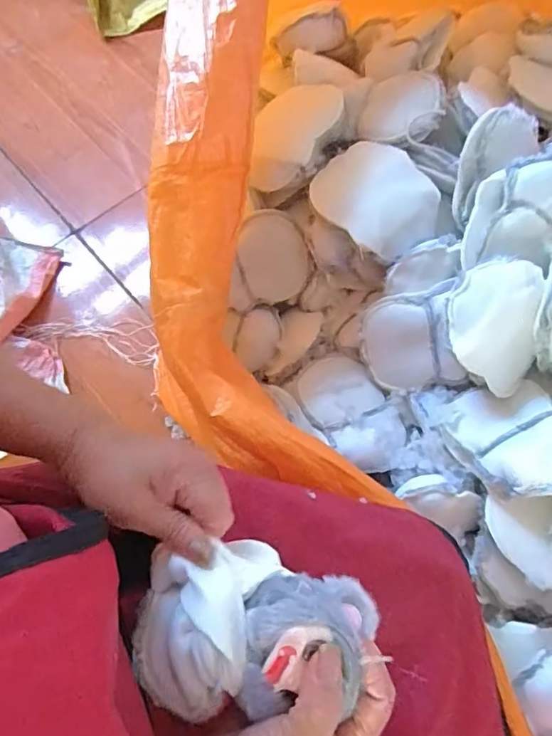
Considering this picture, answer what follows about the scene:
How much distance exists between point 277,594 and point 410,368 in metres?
0.457

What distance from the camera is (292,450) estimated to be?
566 mm

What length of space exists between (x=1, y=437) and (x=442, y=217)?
2.037 feet

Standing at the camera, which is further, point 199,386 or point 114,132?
point 114,132

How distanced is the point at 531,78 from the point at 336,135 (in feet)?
1.388

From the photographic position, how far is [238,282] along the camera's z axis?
79.7cm

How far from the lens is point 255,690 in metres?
0.287

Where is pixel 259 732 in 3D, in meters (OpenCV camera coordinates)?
(-0.009, 0.203, 0.279)

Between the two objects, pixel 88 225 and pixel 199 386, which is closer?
pixel 199 386

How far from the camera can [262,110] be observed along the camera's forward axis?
798mm

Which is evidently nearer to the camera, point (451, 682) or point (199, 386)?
point (451, 682)

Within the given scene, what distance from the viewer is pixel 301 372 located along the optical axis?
2.448 feet

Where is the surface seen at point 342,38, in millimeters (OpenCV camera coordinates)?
(117, -577, 878)

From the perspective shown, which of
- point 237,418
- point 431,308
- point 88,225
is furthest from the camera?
point 88,225

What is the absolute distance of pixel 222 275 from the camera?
611 millimetres

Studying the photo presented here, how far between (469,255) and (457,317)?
95mm

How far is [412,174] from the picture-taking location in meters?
0.685

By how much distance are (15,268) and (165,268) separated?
0.528 metres

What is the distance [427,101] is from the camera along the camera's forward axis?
701 mm

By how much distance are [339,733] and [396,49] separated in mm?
921

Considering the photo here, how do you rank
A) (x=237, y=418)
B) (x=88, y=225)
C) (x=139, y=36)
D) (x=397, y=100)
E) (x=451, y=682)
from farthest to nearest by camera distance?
(x=139, y=36) > (x=88, y=225) > (x=397, y=100) > (x=237, y=418) > (x=451, y=682)

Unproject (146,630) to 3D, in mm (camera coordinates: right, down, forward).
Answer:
(-84, 169, 323)

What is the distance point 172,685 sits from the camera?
30.5cm
